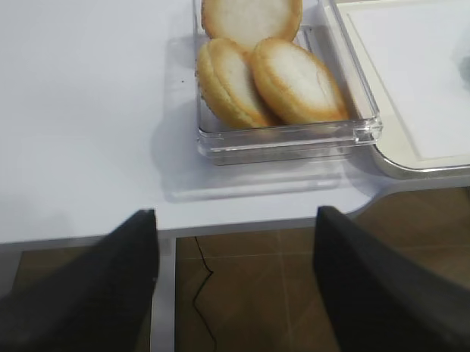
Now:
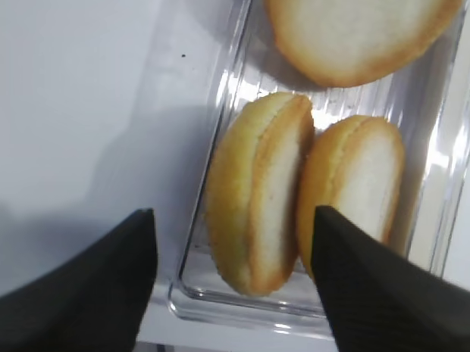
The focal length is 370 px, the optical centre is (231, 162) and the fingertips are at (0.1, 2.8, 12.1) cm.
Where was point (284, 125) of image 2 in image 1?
[224, 45]
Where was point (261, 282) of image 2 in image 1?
[239, 101]
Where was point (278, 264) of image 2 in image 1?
[252, 104]
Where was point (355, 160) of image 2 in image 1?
[273, 50]
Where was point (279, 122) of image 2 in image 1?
[219, 42]
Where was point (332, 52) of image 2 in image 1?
[252, 38]
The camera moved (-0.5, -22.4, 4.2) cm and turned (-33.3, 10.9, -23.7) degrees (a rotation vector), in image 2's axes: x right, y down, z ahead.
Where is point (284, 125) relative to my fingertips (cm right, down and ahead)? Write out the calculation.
Same point in image 1: (224, 45)
Lens distortion: small
Without the rotation = (224, 45) rotated by (33.3, -10.9, 23.7) degrees = (265, -294)
Disparity in y = -294 - 125 = -419 px
Pixels from centre = -294 - 162 = -456 px
Depth = (focal length * move down - pixels from centre * move ahead) / disparity = (370 * (-22.4) - (-456) * 4.2) / (-419) = (-8288 - (-1915.2)) / (-419) = -6372.8 / (-419) = 15.2 cm
Right of the camera = (x - centre x) * depth / focal length = (284 - 231) * 15.2 / 370 = 2.2 cm
Down from the camera = (y - centre y) * depth / focal length = (125 - 162) * 15.2 / 370 = -1.5 cm
From the fingertips = (right, down, depth) - fingertips = (2.2, -1.5, 15.2) - (0.1, 2.8, 12.1) = (2.1, -4.3, 3.1) cm
Between the fingers? no
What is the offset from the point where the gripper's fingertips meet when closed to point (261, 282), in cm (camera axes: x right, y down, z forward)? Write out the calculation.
Same point in image 1: (239, 101)
Lens distortion: small
Without the rotation = (239, 101) rotated by (33.3, -10.9, 23.7) degrees = (247, -178)
Disparity in y = -178 - 282 = -460 px
Pixels from centre = -178 - 162 = -340 px
Depth = (focal length * move down - pixels from centre * move ahead) / disparity = (370 * (-22.4) - (-340) * 4.2) / (-460) = (-8288 - (-1428)) / (-460) = -6860 / (-460) = 14.9 cm
Right of the camera = (x - centre x) * depth / focal length = (261 - 231) * 14.9 / 370 = 1.2 cm
Down from the camera = (y - centre y) * depth / focal length = (282 - 162) * 14.9 / 370 = 4.8 cm
From the fingertips = (right, down, depth) - fingertips = (1.2, 4.8, 14.9) - (0.1, 2.8, 12.1) = (1.1, 2.0, 2.8) cm
Between the fingers? no
